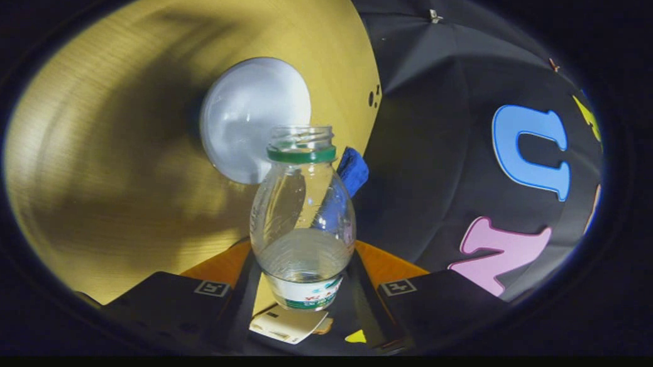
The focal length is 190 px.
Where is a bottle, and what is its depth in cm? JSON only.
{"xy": [303, 212], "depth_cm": 9.7}
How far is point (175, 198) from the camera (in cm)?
10.4
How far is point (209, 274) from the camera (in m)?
0.085
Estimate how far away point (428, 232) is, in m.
0.350
